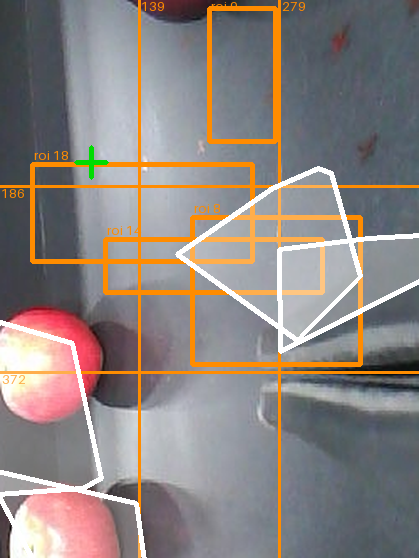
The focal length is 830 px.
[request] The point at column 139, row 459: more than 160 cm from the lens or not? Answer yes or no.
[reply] No
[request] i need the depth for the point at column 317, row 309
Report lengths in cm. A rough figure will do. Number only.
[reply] 10
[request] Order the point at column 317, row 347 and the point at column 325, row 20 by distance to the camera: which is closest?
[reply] point at column 317, row 347
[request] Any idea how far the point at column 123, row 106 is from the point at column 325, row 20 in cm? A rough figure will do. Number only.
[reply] 24
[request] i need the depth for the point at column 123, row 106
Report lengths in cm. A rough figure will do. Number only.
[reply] 70
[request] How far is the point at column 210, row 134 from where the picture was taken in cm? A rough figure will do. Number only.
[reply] 59
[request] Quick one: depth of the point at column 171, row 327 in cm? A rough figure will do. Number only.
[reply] 64
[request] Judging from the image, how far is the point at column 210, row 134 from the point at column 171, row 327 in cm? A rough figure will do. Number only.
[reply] 15
